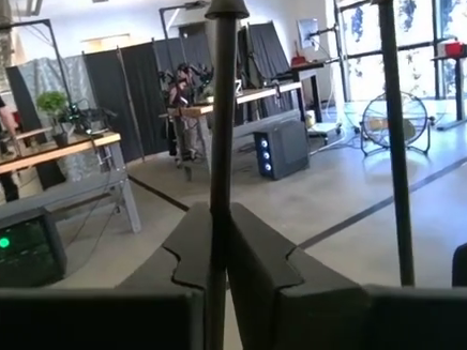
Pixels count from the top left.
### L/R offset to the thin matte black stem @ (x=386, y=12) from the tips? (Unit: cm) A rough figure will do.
right by 7cm

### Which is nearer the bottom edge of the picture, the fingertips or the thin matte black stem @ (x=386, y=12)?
the fingertips

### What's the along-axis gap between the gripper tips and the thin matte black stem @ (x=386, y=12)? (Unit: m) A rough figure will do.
0.05m

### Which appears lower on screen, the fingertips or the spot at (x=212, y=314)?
the spot at (x=212, y=314)

